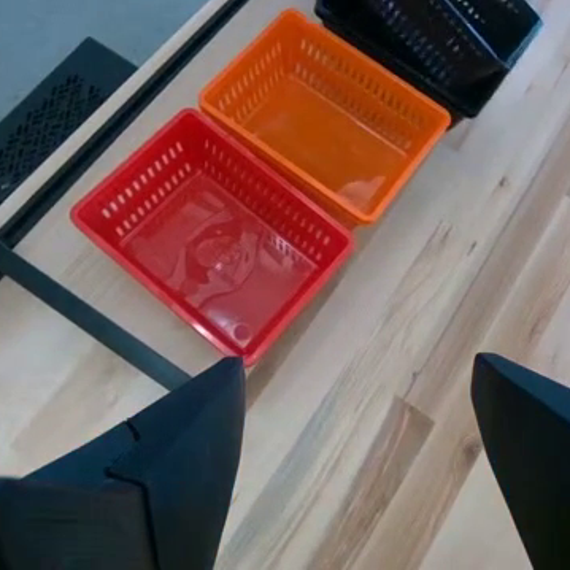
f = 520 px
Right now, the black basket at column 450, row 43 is 33 cm from the gripper tips.
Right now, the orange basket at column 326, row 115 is 37 cm from the gripper tips.
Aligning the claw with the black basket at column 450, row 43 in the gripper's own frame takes 9 cm right and 10 cm up.
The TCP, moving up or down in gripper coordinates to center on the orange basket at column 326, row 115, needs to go 5 cm up.
